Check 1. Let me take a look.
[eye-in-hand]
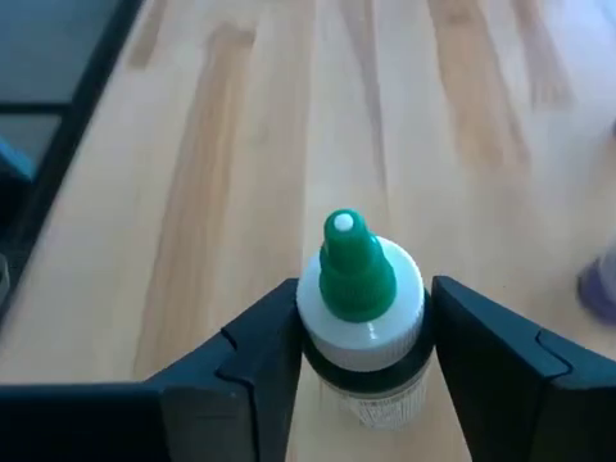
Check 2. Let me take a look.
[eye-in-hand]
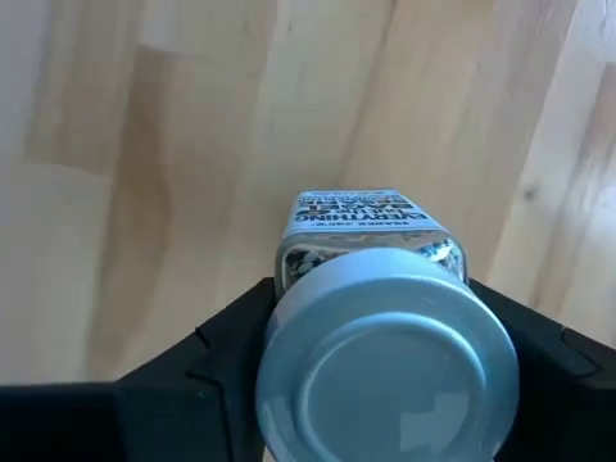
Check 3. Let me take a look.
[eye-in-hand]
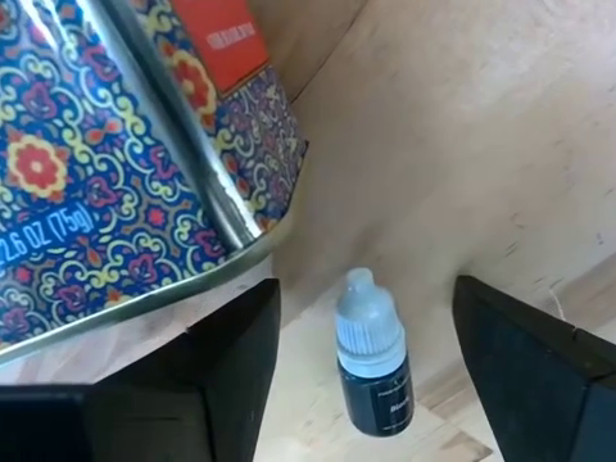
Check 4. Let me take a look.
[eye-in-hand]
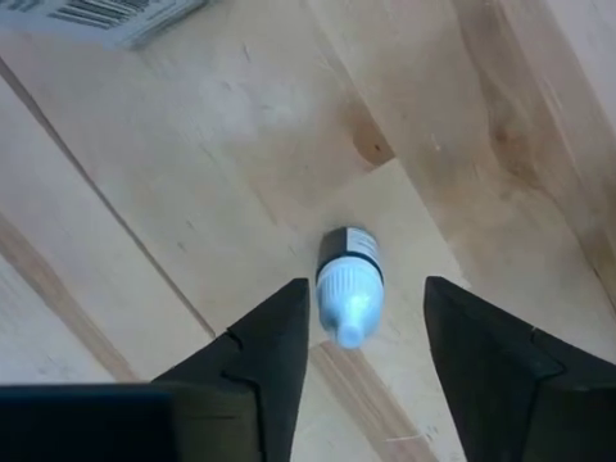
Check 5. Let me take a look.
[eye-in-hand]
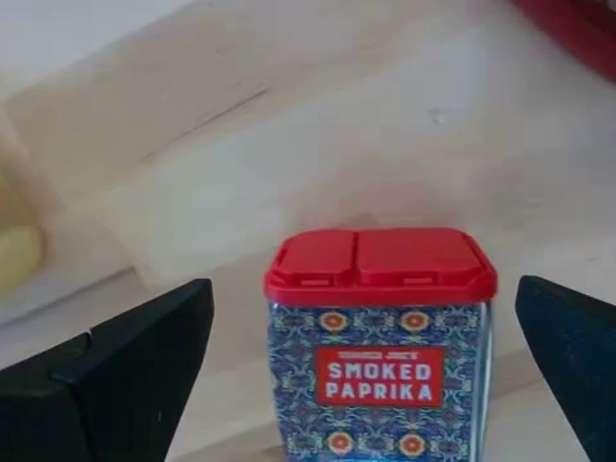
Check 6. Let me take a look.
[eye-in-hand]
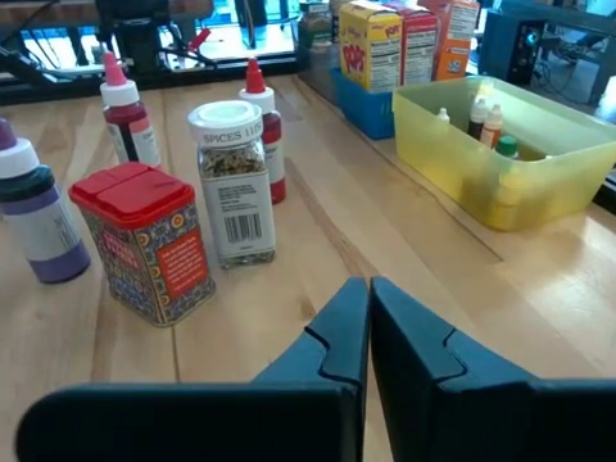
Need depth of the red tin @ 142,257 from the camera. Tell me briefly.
9.1 in, roughly.
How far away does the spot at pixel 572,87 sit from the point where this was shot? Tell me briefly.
Roughly 108.8 in from the viewpoint.
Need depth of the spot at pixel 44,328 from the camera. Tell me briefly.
About 10.5 in.
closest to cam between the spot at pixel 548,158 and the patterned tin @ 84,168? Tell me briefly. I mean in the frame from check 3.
The closer one is the patterned tin @ 84,168.
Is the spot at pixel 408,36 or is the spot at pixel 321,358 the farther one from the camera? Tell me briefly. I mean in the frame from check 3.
the spot at pixel 321,358
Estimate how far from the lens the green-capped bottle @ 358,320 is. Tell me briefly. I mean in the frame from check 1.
Close to 3.3 in.
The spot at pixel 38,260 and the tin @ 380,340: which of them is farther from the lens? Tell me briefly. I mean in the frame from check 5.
The spot at pixel 38,260 is farther.
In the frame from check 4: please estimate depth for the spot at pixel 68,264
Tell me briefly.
Looks like 5.8 in.
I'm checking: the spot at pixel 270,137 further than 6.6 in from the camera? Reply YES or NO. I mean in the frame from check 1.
YES
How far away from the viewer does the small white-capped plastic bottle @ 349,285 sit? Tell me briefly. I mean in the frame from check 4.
Close to 3.9 in.
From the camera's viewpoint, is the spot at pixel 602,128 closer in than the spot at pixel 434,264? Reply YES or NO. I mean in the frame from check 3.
YES
